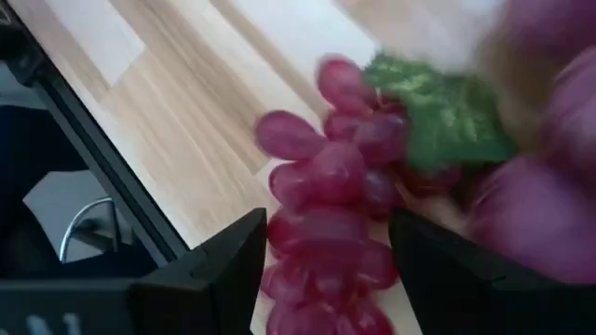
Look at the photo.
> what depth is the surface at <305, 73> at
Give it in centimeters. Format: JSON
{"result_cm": 15.8}
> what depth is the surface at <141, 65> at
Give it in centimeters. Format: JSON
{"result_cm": 19.3}
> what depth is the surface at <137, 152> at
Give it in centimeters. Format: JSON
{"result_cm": 19.0}
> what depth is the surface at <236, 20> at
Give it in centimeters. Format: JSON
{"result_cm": 17.3}
